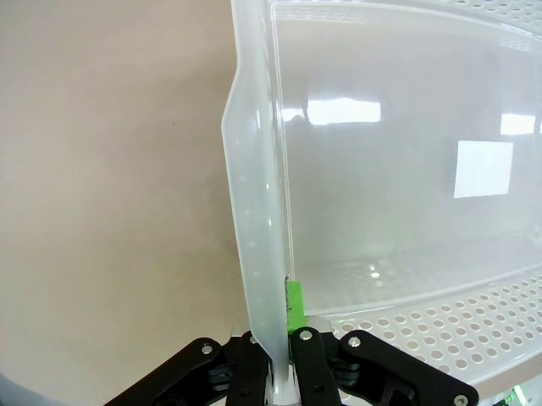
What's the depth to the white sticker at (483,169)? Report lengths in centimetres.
It's 16.2 cm away.
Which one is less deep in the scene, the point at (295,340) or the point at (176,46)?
Looks like the point at (295,340).
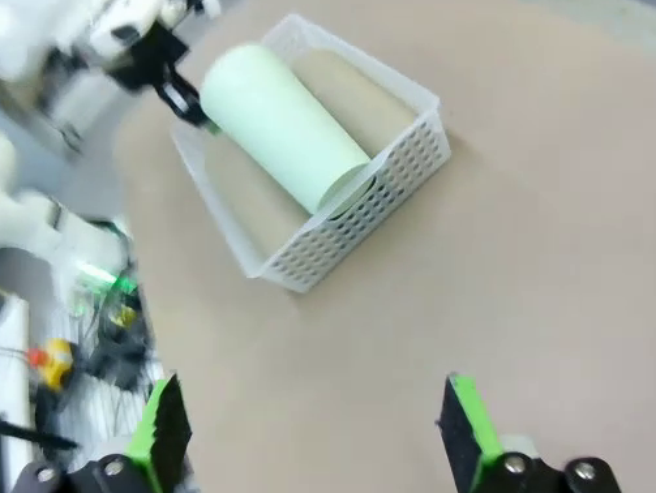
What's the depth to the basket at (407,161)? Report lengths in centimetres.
It's 38.4 cm away.
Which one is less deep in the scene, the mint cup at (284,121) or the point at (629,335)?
Looks like the point at (629,335).
